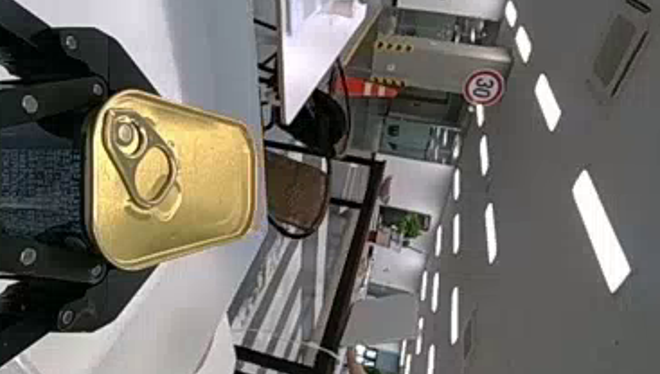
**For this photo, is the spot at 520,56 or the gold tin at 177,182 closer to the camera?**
the gold tin at 177,182

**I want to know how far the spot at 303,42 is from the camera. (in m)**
1.09 meters

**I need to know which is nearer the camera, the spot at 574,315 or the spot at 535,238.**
the spot at 574,315

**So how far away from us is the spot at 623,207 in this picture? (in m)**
2.96 meters

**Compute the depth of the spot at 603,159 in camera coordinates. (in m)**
3.32 meters

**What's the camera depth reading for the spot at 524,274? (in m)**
4.42 meters

